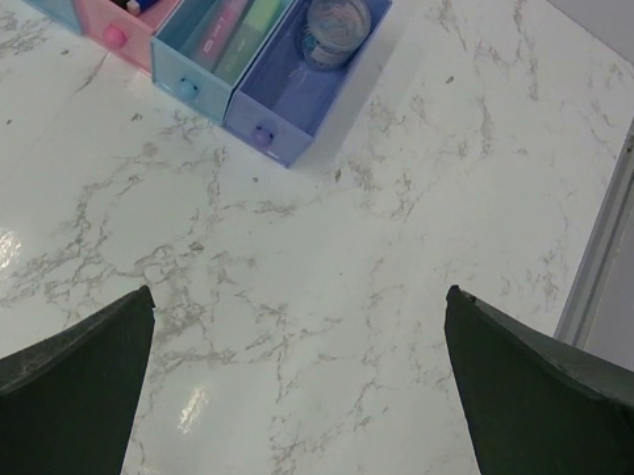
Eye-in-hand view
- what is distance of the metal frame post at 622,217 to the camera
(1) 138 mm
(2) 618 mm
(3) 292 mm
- (2) 618 mm
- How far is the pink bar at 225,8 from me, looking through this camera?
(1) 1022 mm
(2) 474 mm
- (2) 474 mm
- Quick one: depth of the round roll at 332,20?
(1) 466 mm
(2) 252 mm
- (1) 466 mm
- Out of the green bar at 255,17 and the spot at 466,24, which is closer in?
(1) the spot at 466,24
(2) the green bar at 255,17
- (2) the green bar at 255,17
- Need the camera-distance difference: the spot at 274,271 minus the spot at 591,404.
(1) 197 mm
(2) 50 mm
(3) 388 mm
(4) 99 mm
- (3) 388 mm
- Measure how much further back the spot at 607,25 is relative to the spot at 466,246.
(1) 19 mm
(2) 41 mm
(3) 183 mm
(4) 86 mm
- (4) 86 mm
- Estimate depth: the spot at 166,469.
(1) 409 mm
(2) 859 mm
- (1) 409 mm
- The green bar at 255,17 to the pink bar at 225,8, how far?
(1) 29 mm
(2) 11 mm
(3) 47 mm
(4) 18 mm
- (1) 29 mm
